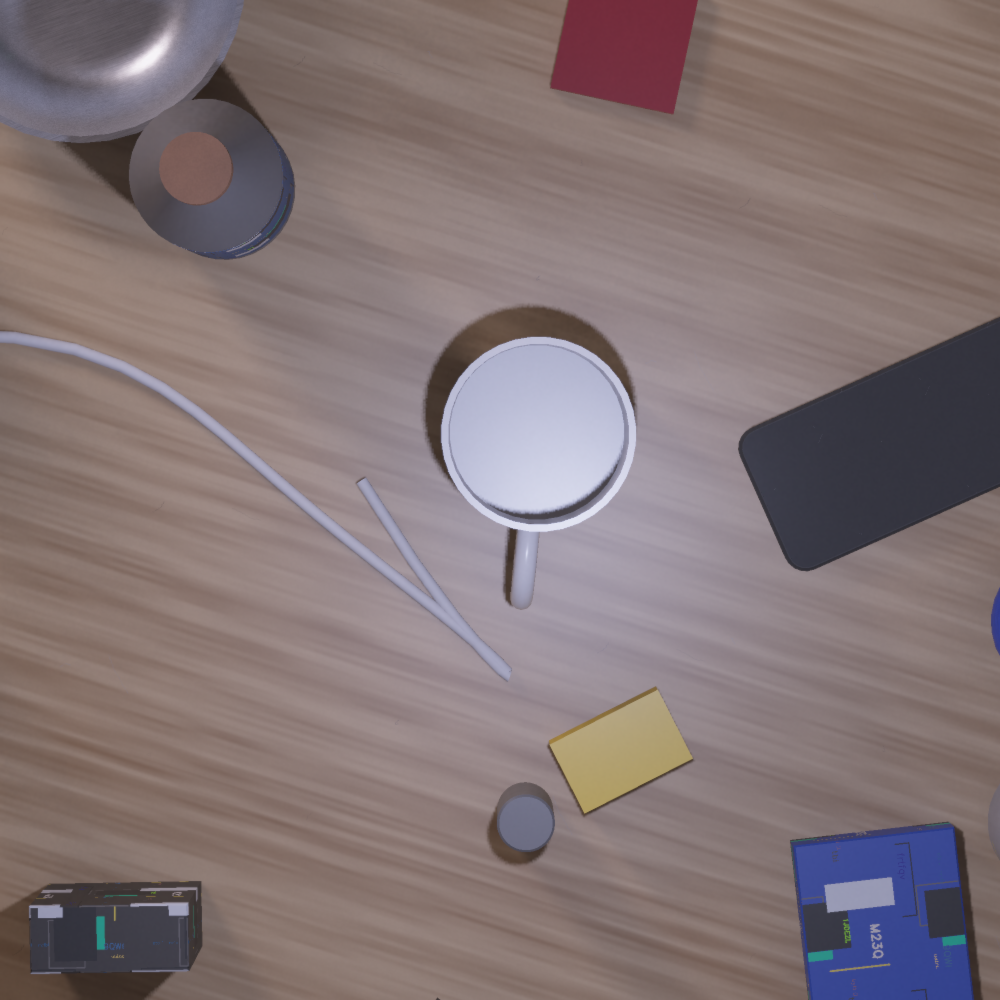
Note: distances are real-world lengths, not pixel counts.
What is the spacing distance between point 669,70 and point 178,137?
0.287m

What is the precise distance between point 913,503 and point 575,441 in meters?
0.157

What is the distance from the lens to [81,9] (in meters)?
2.012

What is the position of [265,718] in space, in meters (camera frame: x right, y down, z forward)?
(-0.108, 0.101, 2.025)

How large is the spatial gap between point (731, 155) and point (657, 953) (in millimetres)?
369

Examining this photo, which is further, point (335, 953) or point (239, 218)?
point (335, 953)

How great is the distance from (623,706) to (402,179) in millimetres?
262

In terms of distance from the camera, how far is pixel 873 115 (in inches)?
79.43

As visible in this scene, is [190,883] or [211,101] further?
[190,883]

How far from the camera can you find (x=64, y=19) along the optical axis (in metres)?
2.012

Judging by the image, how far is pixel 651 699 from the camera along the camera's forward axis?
200.0cm

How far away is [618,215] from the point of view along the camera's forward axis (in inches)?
79.47

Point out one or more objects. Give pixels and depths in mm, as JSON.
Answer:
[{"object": "box", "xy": [116, 927], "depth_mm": 1938}, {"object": "cylinder", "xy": [525, 817], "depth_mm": 1964}]

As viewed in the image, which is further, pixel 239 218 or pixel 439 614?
pixel 439 614

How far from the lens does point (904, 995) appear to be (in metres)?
2.001

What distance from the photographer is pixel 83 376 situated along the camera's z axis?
2.020 metres

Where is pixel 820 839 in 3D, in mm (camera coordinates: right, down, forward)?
(147, 155, 2013)

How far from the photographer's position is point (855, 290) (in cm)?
202.0
